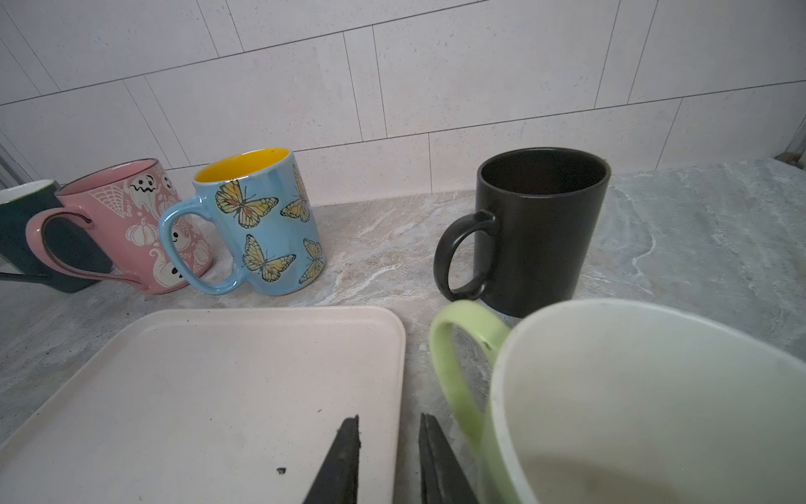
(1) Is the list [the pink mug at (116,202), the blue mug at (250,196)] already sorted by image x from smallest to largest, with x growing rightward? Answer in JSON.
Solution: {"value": "yes"}
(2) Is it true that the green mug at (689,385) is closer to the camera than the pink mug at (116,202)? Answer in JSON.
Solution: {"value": "yes"}
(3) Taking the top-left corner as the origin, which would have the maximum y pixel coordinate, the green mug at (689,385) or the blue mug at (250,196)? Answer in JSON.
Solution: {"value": "the green mug"}
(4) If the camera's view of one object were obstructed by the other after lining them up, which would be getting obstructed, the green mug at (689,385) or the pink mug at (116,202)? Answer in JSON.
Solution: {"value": "the pink mug"}
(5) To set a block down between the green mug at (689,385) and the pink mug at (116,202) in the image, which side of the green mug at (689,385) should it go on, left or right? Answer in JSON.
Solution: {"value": "left"}
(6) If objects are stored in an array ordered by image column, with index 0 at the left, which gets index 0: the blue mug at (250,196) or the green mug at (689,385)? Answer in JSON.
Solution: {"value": "the blue mug"}
